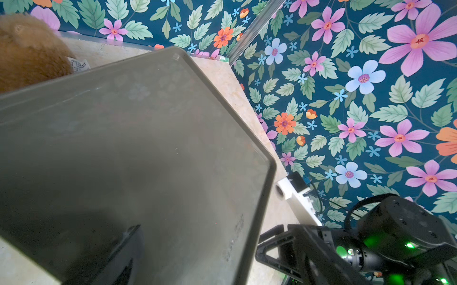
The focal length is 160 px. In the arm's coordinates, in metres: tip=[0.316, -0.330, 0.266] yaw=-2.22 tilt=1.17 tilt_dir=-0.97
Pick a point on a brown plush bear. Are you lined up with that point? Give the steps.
Brown plush bear: pixel (34, 51)
Where the gripper would land if lowered straight down: (190, 239)
Gap right in the image: about -0.172 m
Gap up in the image: about 0.161 m
Image right, in the arm's axes = (cos(yaw), sin(yaw)) = (cos(-2.22), sin(-2.22)) = (-0.605, -0.797)
Image up, in the arm's axes = (-sin(yaw), cos(yaw)) = (0.797, -0.605)
Move = gap right * image right + gap up * image up = -0.172 * (-0.605, -0.797) + 0.161 * (0.797, -0.605) = (0.232, 0.040) m
Target = tip + move = (0.316, -0.330) + (0.232, 0.040) = (0.548, -0.290) m
Distance to move = sqrt(0.232^2 + 0.040^2) = 0.235 m
Lined up (within 0.02 m)? 0.235 >= 0.02, so no
